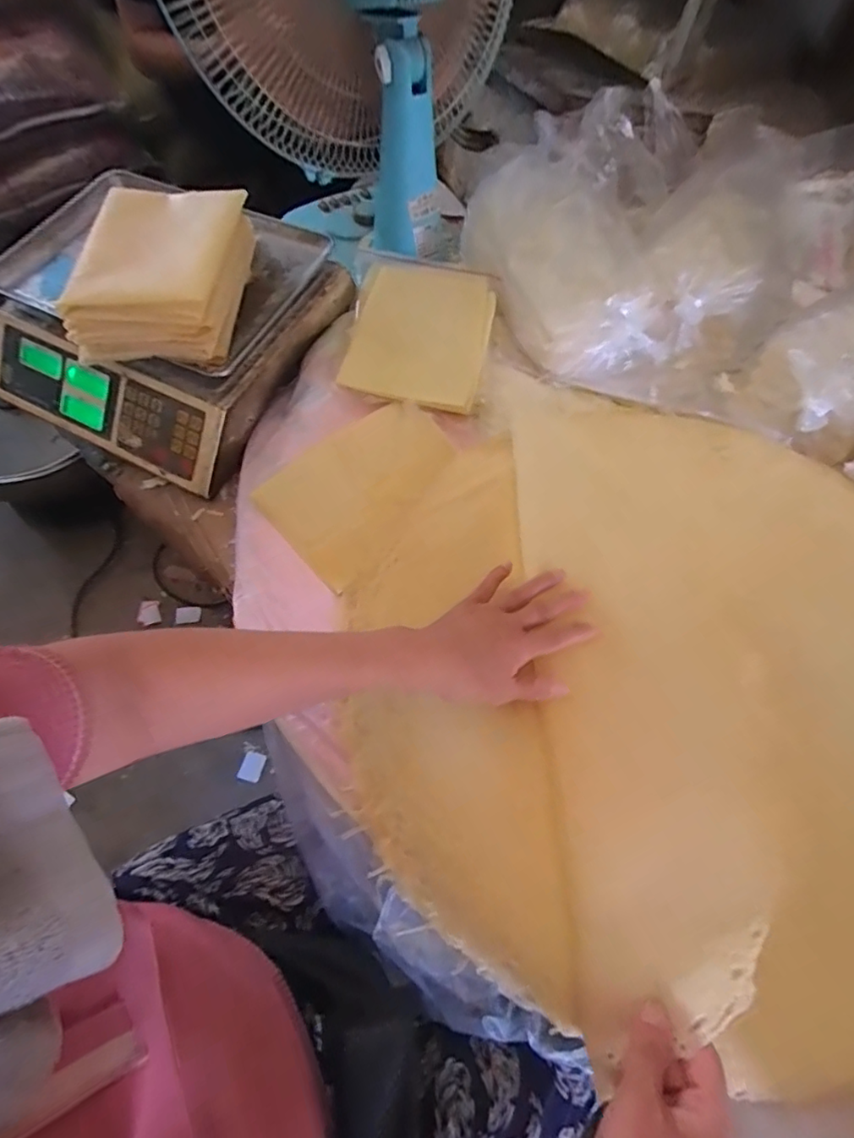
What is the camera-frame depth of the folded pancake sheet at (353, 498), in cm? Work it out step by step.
Edges: (291, 548), (439, 425)
Actual size across the line of sight ≈ 18.7 cm
Size in pixels = sqrt((439 - 291)^2 + (548 - 425)^2) = 192 px
Focal length ≈ 540 px
Depth = focal length * actual size / size in pixels = 540 * 18.7 / 192 = 52.6 cm
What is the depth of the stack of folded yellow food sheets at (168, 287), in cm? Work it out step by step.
Edges: (68, 280), (249, 278)
Actual size across the line of sight ≈ 18.1 cm
Size in pixels = sqrt((249 - 68)^2 + (280 - 278)^2) = 181 px
Depth = focal length * actual size / size in pixels = 540 * 18.1 / 181 = 54.0 cm
